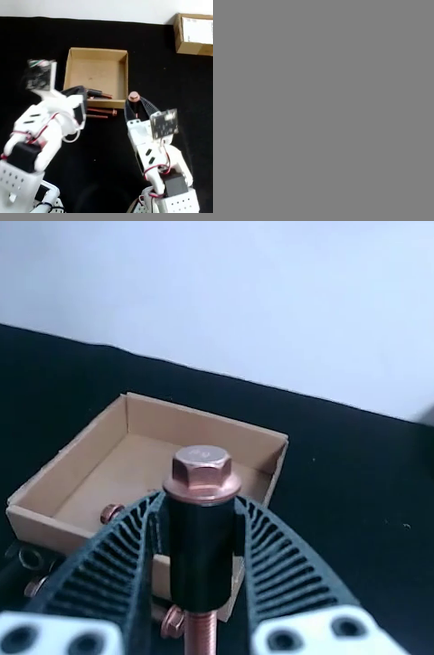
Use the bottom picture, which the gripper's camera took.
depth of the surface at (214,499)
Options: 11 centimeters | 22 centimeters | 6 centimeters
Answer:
11 centimeters
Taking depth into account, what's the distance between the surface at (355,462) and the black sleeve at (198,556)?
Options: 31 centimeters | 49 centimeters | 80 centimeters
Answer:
31 centimeters
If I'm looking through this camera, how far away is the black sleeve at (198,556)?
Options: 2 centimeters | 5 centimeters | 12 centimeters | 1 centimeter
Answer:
12 centimeters
